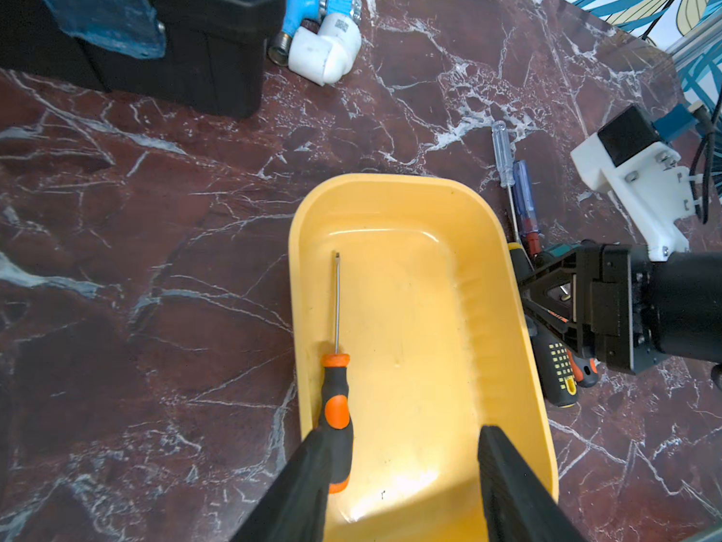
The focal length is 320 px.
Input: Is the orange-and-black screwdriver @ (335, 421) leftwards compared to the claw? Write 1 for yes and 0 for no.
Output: 1
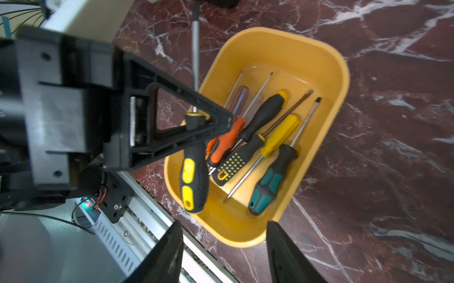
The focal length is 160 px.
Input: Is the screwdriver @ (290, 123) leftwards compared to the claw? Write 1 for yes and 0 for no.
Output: 0
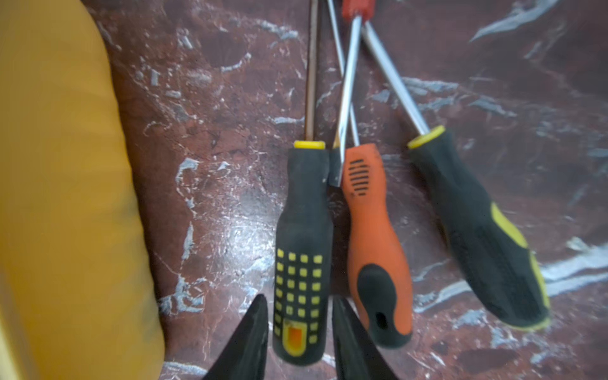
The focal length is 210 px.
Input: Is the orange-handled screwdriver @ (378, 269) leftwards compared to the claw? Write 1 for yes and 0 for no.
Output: 0
